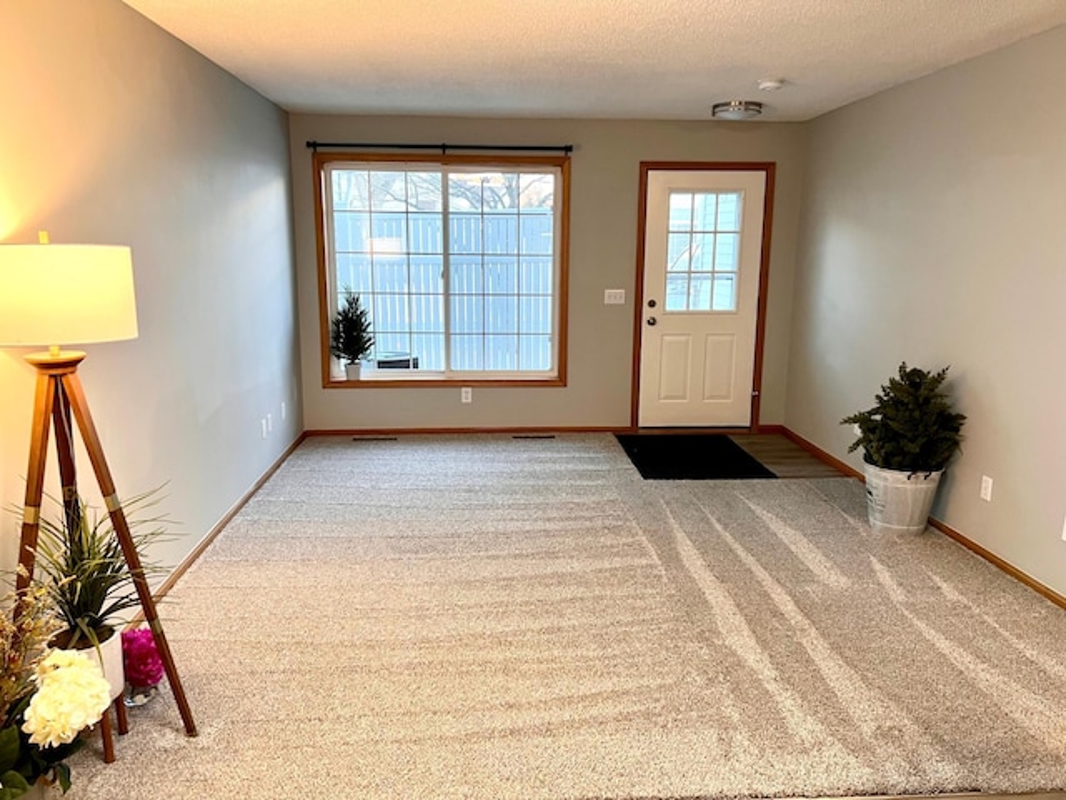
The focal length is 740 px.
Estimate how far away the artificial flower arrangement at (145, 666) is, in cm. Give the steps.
Edge pixels: (138, 626), (144, 704)
Physical size ≈ 24.0 cm
Apparent size = sqrt((144 - 138)^2 + (704 - 626)^2) = 78 px
Depth = focal length * physical size / apparent size = 740 * 24.0 / 78 = 227.7 cm
